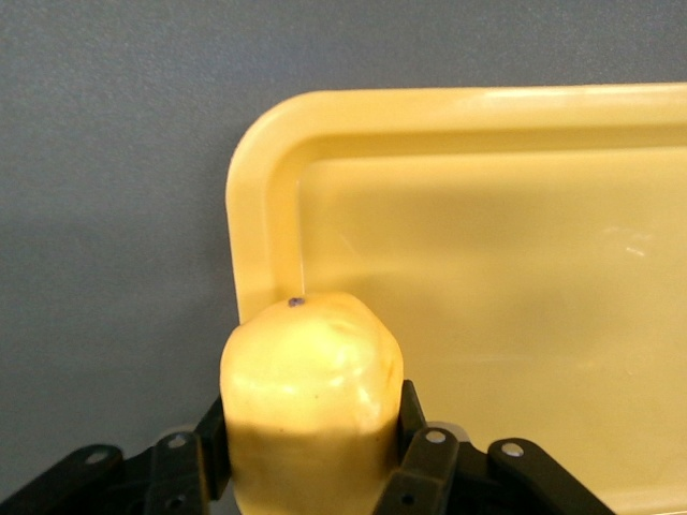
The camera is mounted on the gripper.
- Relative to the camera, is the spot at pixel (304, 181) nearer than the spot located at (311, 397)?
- nope
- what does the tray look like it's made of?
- probably plastic
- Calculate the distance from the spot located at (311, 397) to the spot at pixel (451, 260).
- Estimated: 10.0cm.
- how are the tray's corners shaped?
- the corner you can see is rounded.
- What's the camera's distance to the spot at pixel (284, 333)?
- Estimated at 11.6cm.
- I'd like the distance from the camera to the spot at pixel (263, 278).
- The camera is 15.7cm from the spot at pixel (263, 278).
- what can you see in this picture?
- there's a yellow tray on a grey surface, and a smooth, rounded yellow object between black gripper fingers.
